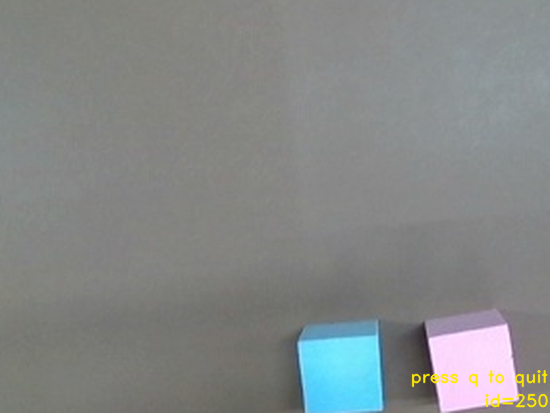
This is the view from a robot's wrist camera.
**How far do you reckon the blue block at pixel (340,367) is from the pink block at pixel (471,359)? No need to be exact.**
Roughly 100 mm in a straight line.

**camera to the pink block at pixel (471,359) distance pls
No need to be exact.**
Somewhere near 540 mm.

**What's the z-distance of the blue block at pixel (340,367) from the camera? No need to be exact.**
The depth is 558 mm.

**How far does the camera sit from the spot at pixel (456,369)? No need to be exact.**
The camera is 542 mm from the spot at pixel (456,369).

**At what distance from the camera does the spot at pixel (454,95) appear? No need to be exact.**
Its depth is about 588 mm.

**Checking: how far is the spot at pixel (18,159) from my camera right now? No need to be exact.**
About 652 mm from the camera.

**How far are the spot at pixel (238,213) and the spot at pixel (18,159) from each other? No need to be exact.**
About 186 mm.

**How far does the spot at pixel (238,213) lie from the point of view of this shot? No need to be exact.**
Maybe 623 mm.

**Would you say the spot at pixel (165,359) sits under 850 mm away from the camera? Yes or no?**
Yes

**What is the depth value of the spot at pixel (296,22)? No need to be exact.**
I'd say 606 mm.

